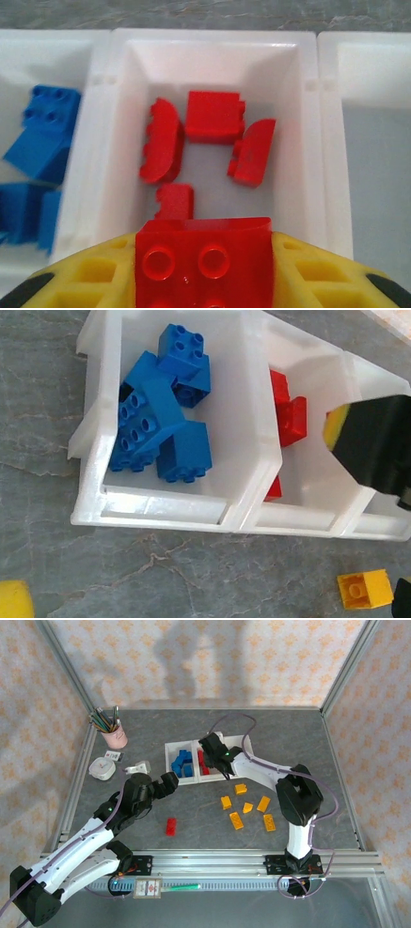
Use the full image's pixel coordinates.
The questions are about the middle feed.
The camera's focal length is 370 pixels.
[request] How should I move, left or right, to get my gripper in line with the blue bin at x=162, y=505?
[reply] left
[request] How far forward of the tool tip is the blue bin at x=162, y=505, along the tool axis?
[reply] 13.4 cm
